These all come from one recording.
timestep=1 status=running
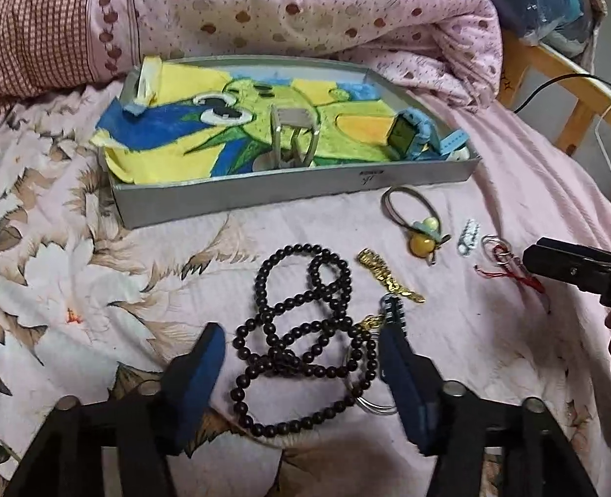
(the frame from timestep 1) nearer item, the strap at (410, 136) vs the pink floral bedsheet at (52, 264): pink floral bedsheet
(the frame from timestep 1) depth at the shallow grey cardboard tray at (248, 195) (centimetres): 19
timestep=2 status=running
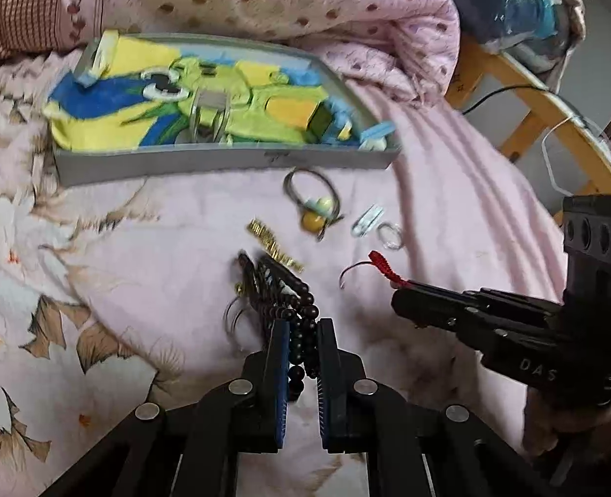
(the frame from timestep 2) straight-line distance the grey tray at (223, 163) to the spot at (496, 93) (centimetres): 60
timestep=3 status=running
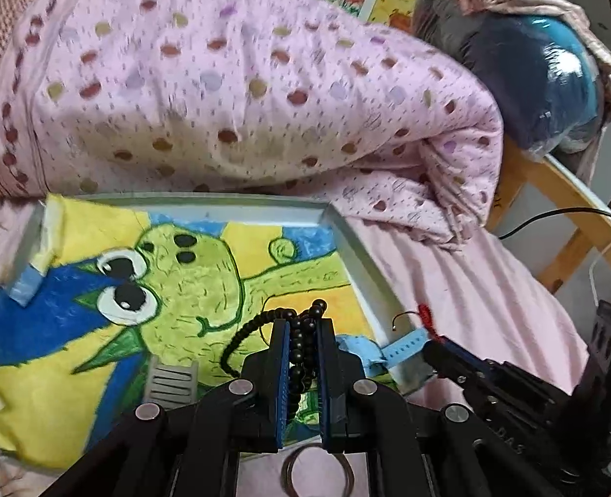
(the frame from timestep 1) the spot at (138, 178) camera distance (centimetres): 19
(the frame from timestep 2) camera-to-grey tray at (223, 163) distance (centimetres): 23
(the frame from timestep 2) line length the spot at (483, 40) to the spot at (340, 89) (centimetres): 37
